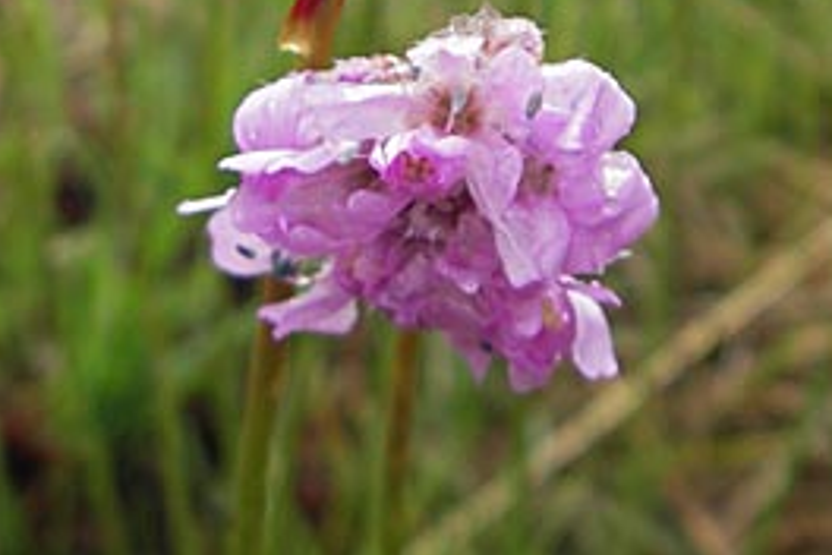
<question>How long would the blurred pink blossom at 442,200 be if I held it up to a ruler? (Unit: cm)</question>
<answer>approx. 2.5 cm</answer>
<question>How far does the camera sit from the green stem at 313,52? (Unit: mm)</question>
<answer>approx. 187 mm</answer>
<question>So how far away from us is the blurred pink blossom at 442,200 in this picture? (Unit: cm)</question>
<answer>approx. 18.4 cm</answer>
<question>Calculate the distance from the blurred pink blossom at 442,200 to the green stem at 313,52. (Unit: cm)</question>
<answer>approx. 1.1 cm</answer>
